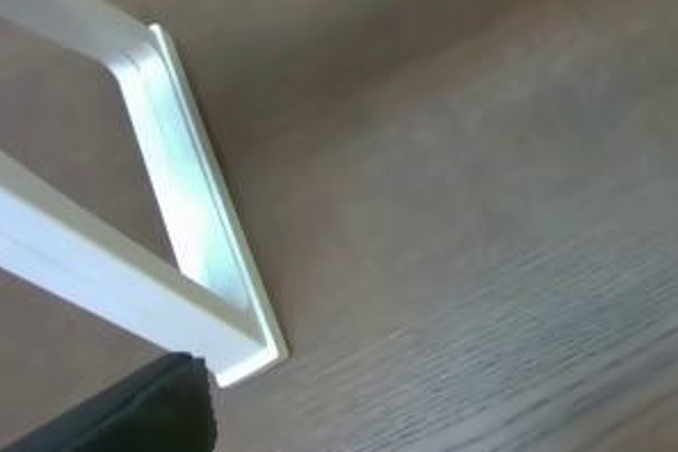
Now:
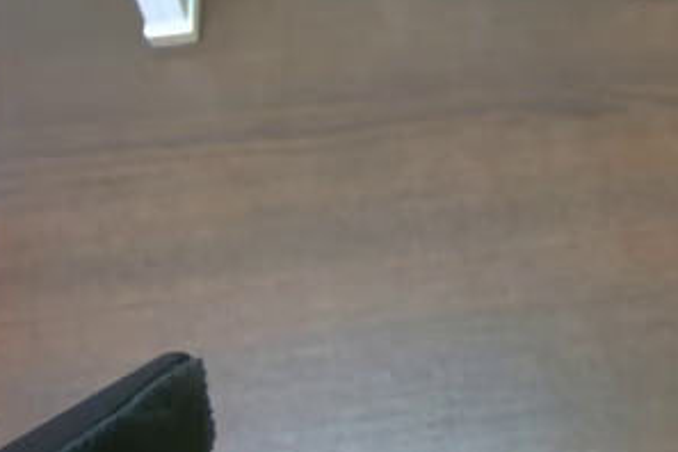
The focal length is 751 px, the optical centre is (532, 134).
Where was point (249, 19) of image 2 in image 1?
[339, 287]
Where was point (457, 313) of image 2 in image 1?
out of view
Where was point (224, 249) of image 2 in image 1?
out of view
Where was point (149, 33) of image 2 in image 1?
[222, 382]
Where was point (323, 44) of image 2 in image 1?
[454, 294]
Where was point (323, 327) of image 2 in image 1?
out of view
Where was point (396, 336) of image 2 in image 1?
out of view
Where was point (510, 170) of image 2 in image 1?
out of view
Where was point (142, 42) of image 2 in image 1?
[216, 377]
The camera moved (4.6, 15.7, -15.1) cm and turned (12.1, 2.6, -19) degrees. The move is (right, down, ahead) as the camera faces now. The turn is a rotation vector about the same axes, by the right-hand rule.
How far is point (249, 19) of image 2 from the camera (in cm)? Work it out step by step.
Match in image 1: (339, 287)
Lens distortion: small
Without the rotation = (339, 287) rotated by (-12.1, -2.6, 19) degrees = (220, 378)
Shift in y = 378 - 19 = 359 px
Pixels from centre = 378 - 134 = 244 px
Depth = (focal length * move down - pixels from centre * move ahead) / shift = (751 * 15.7 - 244 * (-15.1)) / 359 = (11790.7 - (-3684.4)) / 359 = 15475.1 / 359 = 43.1 cm
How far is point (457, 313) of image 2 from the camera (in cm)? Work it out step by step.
Match in image 1: out of view, so can't triangulate
Estimated depth: about 33.9 cm
